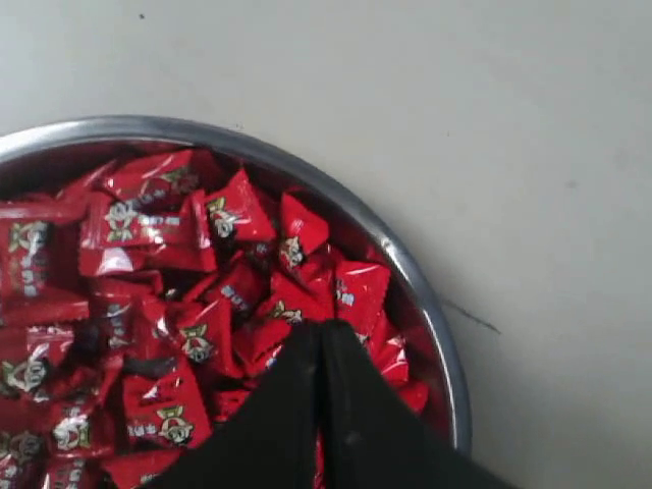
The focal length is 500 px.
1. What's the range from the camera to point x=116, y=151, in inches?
6.9
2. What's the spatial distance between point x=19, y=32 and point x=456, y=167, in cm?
18.6
